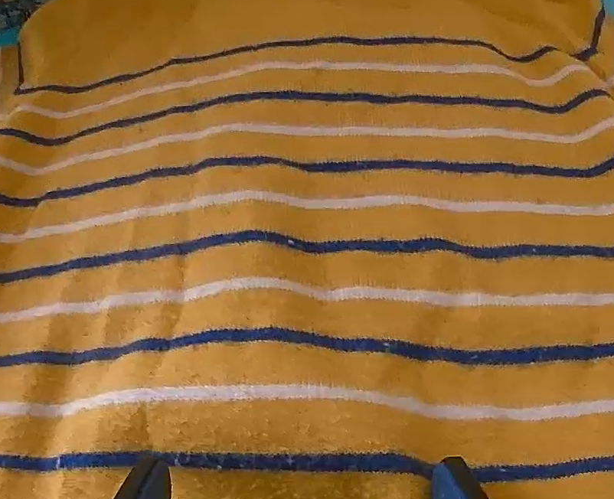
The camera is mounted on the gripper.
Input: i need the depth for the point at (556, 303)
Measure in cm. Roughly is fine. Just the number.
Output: 15
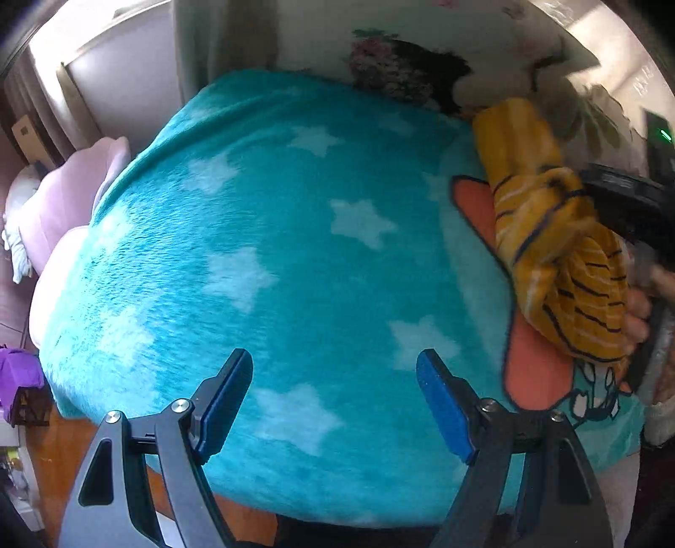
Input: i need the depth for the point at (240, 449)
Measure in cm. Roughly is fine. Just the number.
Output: 14
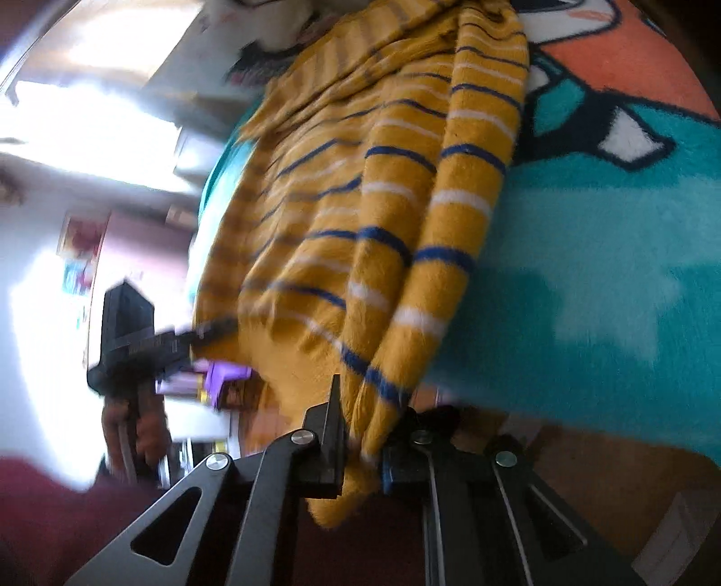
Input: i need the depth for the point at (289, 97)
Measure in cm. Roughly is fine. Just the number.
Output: 30
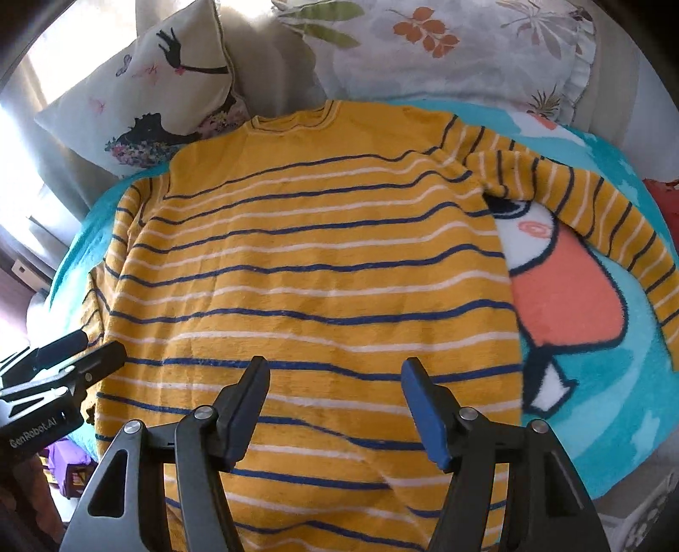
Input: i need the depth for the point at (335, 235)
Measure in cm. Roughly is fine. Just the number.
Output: 21
